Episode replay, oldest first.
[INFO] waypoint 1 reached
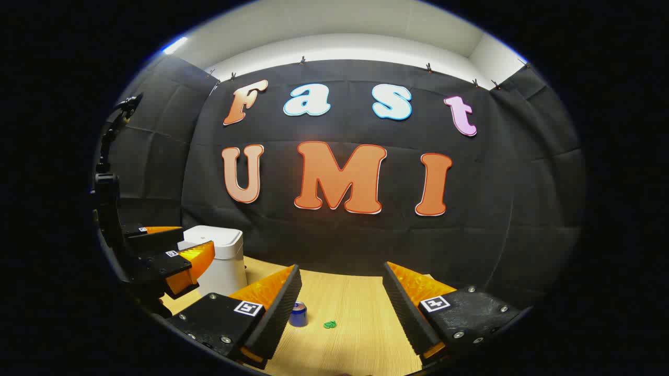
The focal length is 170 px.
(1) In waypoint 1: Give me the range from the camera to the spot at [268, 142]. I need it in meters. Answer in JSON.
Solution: {"value_m": 0.663}
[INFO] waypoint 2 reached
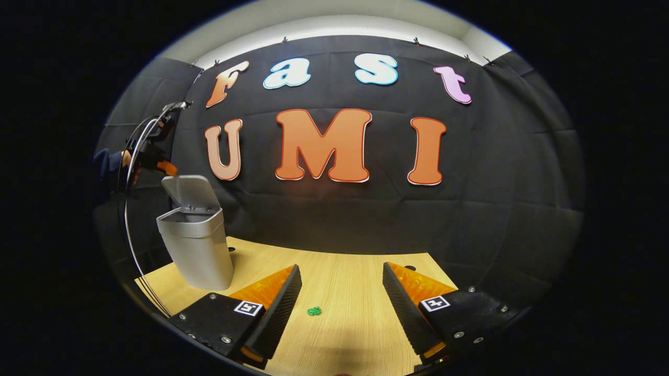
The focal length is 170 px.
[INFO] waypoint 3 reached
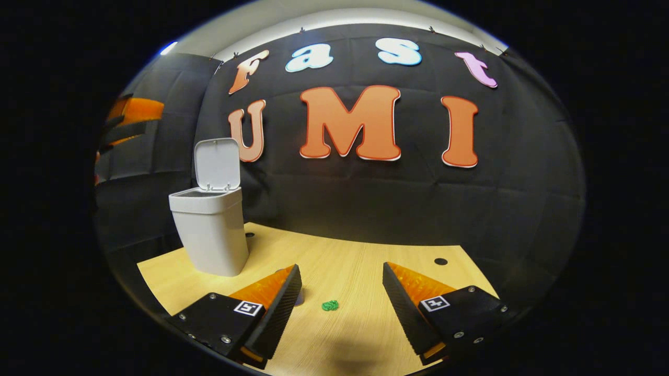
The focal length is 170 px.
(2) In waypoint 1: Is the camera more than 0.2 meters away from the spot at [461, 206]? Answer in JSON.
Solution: {"value": true}
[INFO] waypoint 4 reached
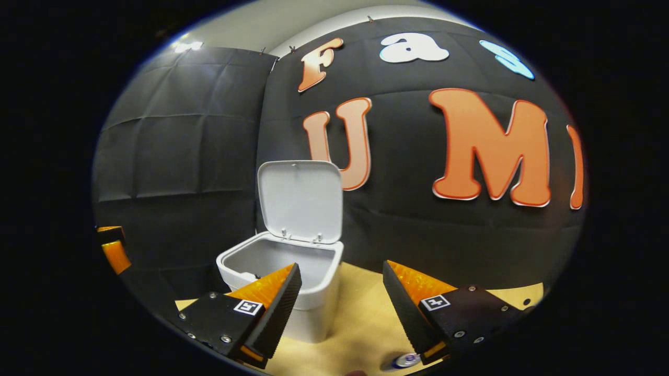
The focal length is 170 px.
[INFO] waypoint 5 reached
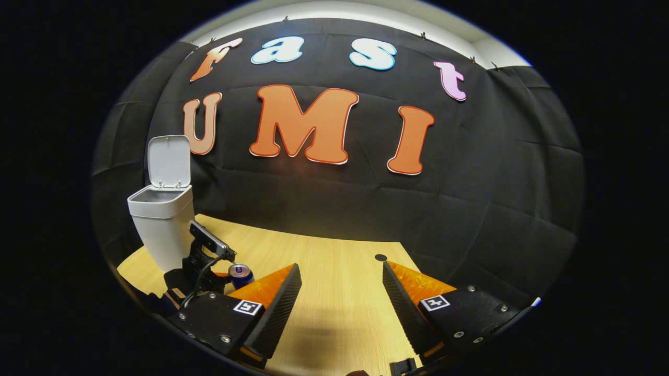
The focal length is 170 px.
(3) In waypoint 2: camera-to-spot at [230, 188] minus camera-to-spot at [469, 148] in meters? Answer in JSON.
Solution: {"value_m": 0.154}
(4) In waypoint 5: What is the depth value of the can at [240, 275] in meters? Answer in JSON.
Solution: {"value_m": 0.288}
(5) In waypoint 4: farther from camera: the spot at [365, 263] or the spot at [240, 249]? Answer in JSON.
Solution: {"value": "spot at [365, 263]"}
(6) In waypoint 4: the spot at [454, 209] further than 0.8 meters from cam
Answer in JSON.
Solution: {"value": false}
